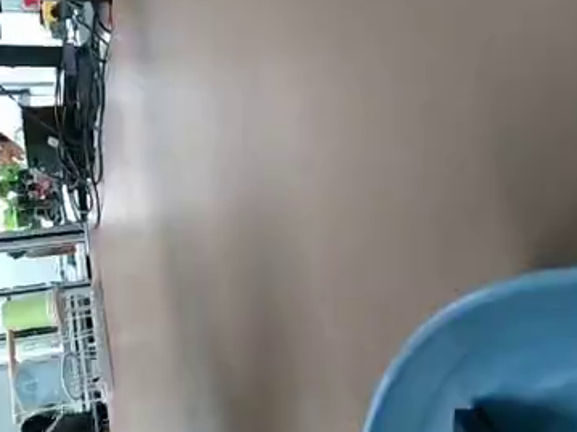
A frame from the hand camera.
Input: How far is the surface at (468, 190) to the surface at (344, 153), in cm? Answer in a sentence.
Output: distance from the surface at (468, 190) to the surface at (344, 153) is roughly 6.9 centimetres
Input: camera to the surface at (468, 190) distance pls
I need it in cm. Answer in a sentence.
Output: The distance between the lens and the surface at (468, 190) is 15.5 centimetres.
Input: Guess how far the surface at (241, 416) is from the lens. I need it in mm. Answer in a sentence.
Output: From the lens, the surface at (241, 416) is about 375 millimetres away.
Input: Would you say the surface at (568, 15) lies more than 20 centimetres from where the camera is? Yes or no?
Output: No
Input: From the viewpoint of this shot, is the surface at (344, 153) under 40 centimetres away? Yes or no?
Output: Yes
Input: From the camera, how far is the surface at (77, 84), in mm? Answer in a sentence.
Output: The z-distance from the camera to the surface at (77, 84) is 1085 millimetres.
